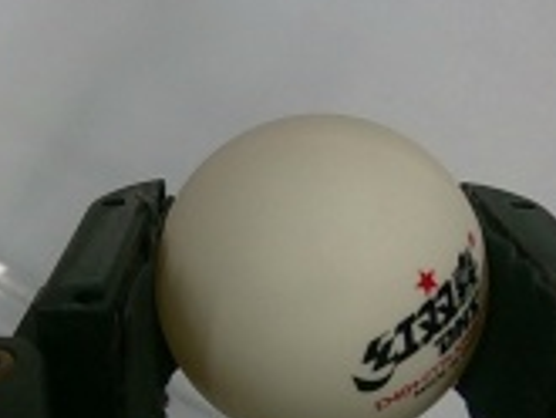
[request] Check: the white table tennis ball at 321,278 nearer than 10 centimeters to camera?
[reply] yes
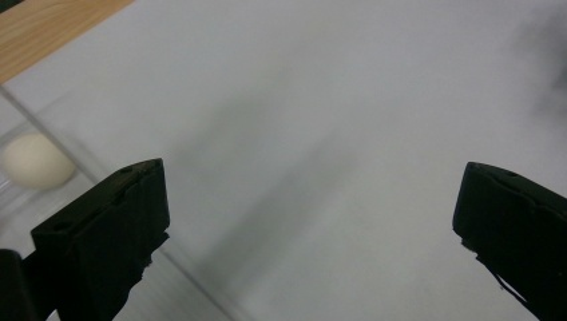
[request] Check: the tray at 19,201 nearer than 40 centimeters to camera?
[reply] yes
